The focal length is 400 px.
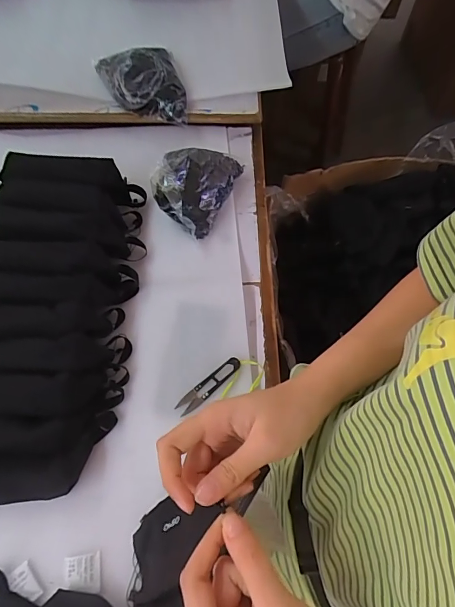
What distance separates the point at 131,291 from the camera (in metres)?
0.595

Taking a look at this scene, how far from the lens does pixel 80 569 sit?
0.445 meters

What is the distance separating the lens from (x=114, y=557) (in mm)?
458

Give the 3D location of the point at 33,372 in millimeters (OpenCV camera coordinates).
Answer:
(-228, 81, 469)

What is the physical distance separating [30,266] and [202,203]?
0.260 m

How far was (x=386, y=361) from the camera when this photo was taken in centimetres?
33.3

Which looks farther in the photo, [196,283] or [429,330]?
[196,283]

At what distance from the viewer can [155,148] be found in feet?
2.411

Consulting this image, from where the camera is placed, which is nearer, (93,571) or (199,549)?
(199,549)

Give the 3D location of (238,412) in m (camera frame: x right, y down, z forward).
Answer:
(0.007, 0.075, 0.272)

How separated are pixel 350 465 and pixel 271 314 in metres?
0.340

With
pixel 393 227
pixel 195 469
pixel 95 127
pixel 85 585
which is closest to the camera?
pixel 195 469

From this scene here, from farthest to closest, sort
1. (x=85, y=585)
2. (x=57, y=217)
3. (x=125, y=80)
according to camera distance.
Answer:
(x=125, y=80)
(x=57, y=217)
(x=85, y=585)

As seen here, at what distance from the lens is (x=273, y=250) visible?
0.887m

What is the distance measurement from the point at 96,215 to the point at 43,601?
0.474m

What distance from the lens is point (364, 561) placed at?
0.851ft

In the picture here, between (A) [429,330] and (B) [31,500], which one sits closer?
(A) [429,330]

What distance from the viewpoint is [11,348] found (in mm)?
482

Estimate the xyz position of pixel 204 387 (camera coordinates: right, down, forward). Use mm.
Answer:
(-30, 112, 528)

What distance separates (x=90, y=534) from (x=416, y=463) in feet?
1.333

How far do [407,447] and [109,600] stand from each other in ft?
1.325

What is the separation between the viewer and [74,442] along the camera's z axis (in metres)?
0.478

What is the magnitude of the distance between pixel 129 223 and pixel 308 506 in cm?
49.3
